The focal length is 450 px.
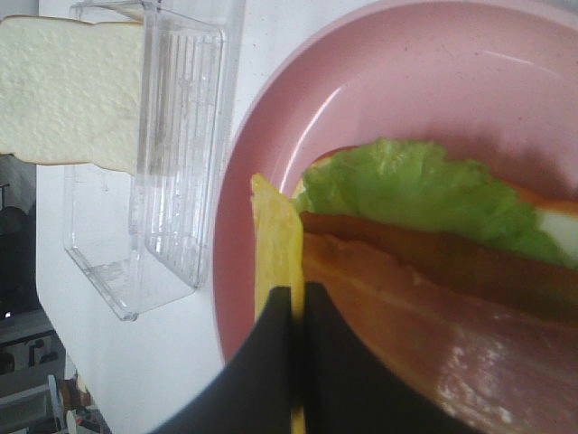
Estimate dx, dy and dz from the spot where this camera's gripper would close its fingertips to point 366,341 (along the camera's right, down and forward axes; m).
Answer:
(0.026, 0.016, 0.031)

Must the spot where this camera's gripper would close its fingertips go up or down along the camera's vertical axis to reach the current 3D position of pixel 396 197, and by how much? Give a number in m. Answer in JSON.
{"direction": "up", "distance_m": 0.032}

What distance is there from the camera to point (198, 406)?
0.224 ft

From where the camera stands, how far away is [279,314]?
99 millimetres

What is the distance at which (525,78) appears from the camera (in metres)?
0.137

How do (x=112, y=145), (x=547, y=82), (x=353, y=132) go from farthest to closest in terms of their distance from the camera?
(x=112, y=145) > (x=353, y=132) > (x=547, y=82)

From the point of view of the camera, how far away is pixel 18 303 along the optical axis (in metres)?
2.228

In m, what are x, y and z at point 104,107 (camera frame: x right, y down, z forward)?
(-0.129, -0.064, 0.317)

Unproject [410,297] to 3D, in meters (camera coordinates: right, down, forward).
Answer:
(0.037, 0.030, 0.139)

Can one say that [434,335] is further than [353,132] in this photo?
No

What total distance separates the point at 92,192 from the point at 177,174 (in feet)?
0.323

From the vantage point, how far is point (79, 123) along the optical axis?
0.319 m

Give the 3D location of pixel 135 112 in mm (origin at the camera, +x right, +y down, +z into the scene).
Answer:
(-108, -62, 322)

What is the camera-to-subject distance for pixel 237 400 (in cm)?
6.9

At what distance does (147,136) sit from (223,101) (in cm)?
7.5

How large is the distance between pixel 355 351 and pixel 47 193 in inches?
23.46

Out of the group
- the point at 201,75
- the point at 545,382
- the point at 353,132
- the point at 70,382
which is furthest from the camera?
the point at 70,382

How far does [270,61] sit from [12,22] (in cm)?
18.9

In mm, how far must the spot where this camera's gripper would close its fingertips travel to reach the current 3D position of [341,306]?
42

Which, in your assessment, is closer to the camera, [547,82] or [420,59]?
[547,82]

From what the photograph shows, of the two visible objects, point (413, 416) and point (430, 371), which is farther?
point (430, 371)

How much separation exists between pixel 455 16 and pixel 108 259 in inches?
12.02

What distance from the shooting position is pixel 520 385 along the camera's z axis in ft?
0.381

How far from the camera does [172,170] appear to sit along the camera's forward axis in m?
0.323

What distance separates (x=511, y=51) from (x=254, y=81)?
0.143m

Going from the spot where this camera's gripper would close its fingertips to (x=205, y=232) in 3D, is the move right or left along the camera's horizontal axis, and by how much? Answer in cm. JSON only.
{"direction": "left", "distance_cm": 5.5}

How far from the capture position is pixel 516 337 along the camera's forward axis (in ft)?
0.383
